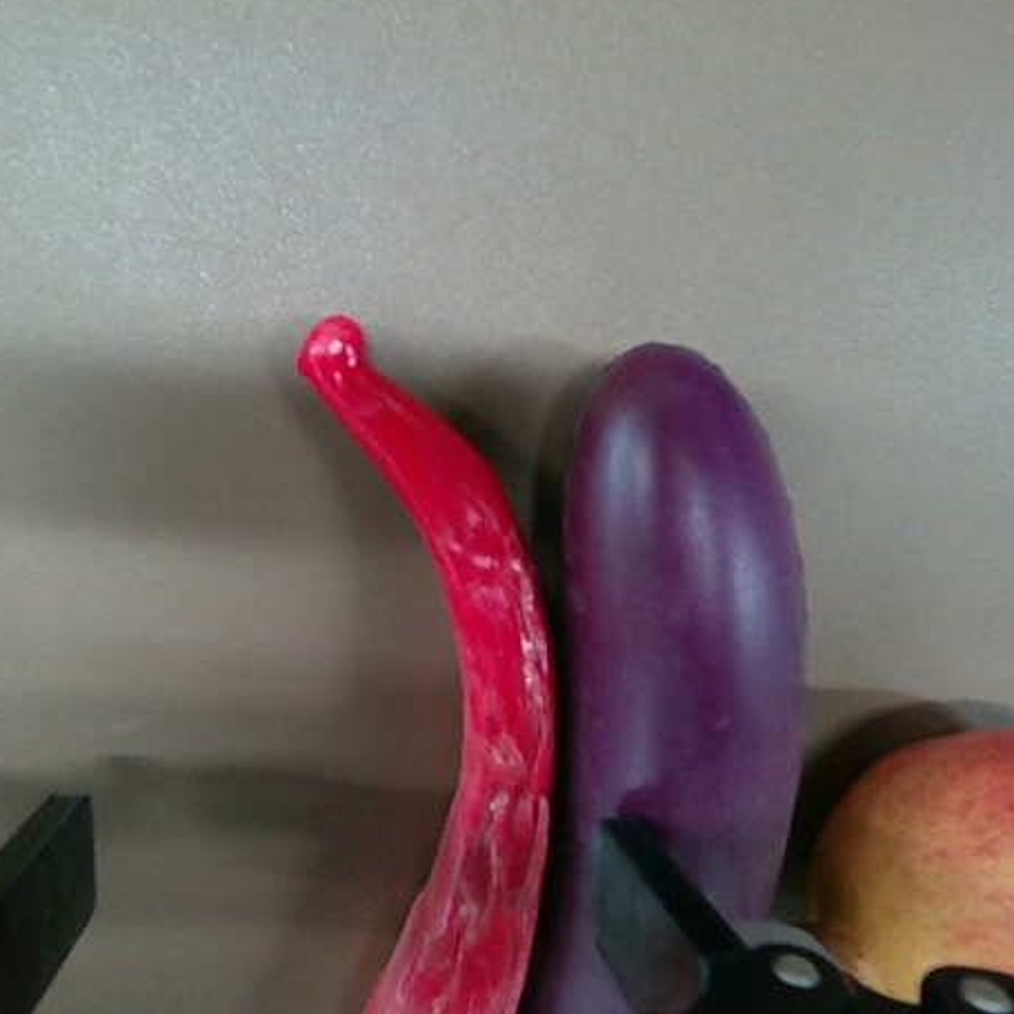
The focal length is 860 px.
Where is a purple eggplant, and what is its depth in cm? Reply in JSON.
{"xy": [686, 594], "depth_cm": 13.4}
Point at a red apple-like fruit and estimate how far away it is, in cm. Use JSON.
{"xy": [961, 855], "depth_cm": 14.3}
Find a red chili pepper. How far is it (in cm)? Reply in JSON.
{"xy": [463, 950], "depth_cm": 14.9}
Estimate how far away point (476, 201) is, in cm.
14.8
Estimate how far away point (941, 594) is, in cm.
17.6
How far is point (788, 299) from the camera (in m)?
0.159
